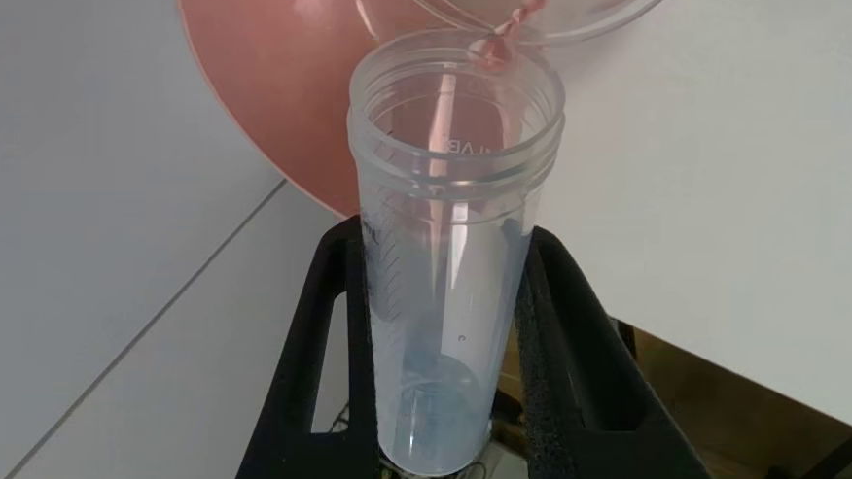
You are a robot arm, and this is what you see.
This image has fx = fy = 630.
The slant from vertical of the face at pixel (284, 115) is 21 deg.
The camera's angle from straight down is 60 deg.
